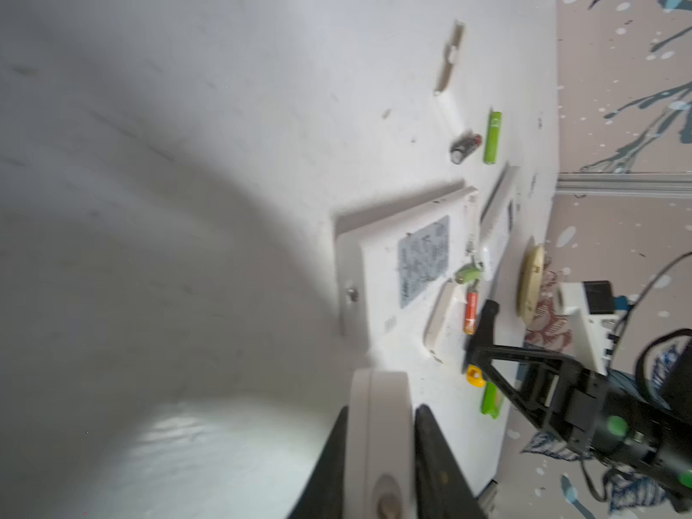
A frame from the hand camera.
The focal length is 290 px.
1. What lateral offset do the fingertips have to make up to be aligned with the orange battery seen at 470,323 (cm)? Tell me briefly.
Looks like 9.0 cm to the right.
2. Would moving the gripper 8 cm in its pointing direction leave it still before the orange battery seen at 470,323?
Yes.
